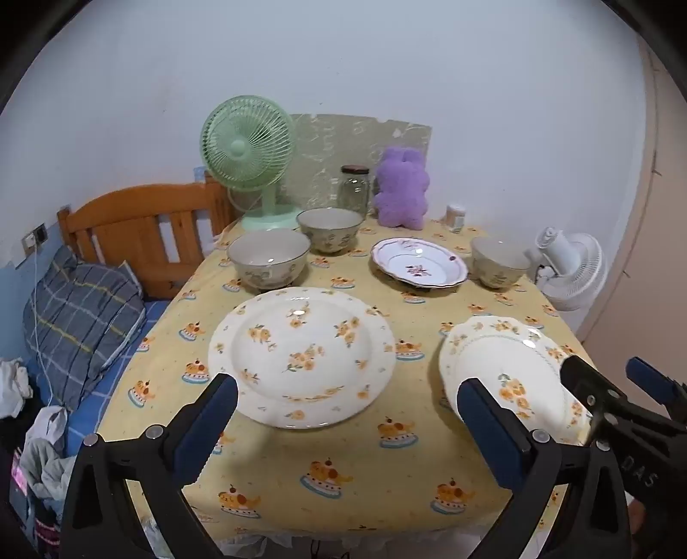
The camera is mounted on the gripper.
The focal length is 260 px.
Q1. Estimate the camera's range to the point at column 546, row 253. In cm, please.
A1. 62.6 centimetres.

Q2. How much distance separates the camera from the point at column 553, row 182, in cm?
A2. 63.6 centimetres.

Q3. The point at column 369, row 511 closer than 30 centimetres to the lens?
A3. Yes.

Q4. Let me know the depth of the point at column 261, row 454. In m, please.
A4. 0.203 metres.

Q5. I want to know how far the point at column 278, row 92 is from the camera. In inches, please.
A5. 20.5 inches.

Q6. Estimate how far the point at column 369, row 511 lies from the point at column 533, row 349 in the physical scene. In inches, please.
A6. 11.7 inches.

